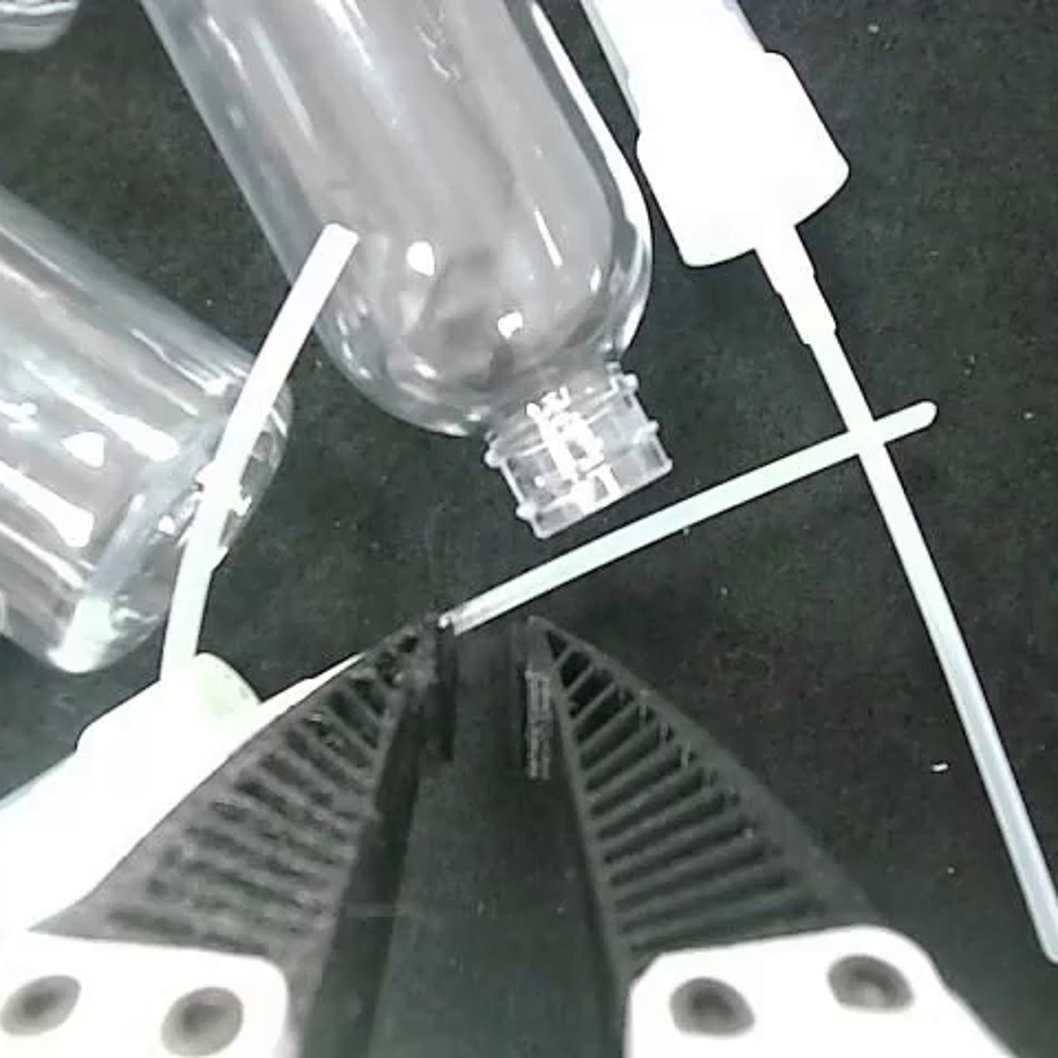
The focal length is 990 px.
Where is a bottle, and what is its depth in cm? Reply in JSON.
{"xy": [430, 126], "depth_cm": 10.7}
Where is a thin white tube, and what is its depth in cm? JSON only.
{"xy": [494, 605], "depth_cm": 13.8}
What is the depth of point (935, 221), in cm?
14.7
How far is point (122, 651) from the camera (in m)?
0.132
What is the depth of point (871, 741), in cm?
13.9
